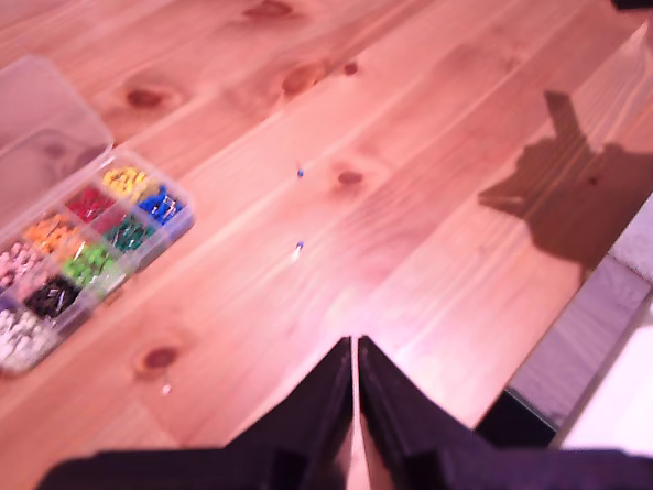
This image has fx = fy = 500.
> At what distance from the camera does the blue pin at pixel column 300, row 173 appear in centimetres? Digits only.
32.4
> What's the depth to the spot at column 242, row 155 in centimetres? Digits only.
32.8
> Is the spot at column 381, row 366 more than 4.5cm from where the picture was taken?
yes
> Which of these is closer to the viewer: the spot at column 203, row 445 or the spot at column 570, row 171?
spot at column 203, row 445
